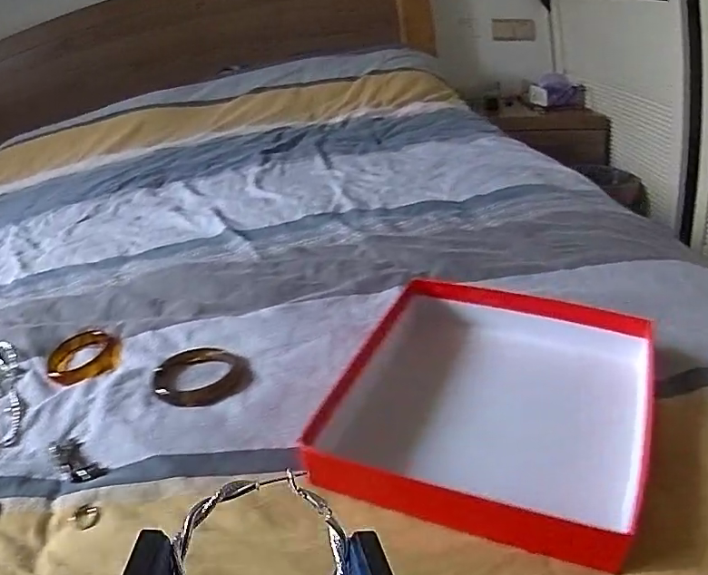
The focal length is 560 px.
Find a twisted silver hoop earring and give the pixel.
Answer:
(260, 570)

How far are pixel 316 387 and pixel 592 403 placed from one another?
0.688 ft

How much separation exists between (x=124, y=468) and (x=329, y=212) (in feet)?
1.580

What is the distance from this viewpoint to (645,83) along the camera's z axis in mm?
1436

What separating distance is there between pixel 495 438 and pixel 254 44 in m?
1.721

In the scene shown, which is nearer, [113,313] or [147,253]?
[113,313]

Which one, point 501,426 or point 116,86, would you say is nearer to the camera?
point 501,426

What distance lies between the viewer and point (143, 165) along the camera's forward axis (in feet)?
3.915

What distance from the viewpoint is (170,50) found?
171.7cm

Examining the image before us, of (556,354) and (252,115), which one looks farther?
(252,115)

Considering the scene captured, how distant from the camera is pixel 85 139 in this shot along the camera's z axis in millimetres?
1430

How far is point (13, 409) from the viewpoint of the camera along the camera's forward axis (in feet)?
1.446

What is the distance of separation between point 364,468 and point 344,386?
81 mm

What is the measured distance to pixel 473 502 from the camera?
276 millimetres

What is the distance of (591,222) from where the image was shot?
2.161ft

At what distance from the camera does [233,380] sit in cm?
44.0

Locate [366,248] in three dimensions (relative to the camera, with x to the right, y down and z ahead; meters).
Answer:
(0.014, -0.044, 0.633)

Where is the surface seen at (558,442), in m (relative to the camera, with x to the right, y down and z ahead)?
(0.141, 0.097, 0.350)
